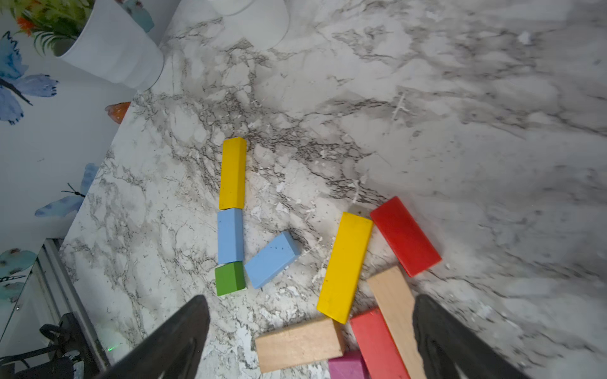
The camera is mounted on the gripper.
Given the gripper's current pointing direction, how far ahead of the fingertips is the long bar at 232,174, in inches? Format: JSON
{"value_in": 7.6}
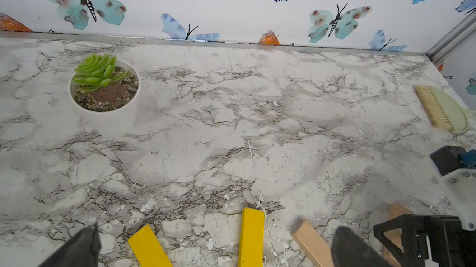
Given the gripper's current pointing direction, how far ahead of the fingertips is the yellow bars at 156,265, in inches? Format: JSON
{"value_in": 4.4}
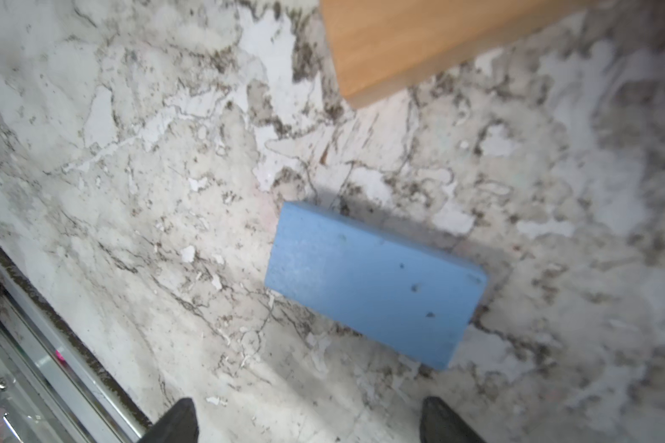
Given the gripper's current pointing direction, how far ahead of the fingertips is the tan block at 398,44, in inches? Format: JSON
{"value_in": 0.9}
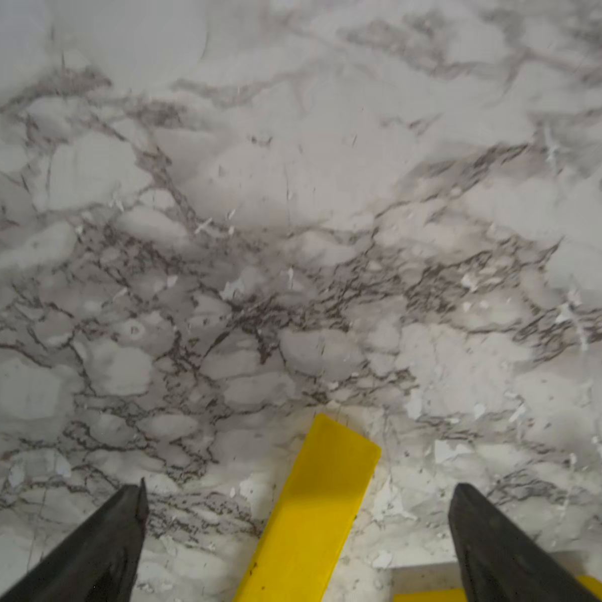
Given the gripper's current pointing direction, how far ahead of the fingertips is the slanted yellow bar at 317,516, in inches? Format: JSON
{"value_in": 0.9}
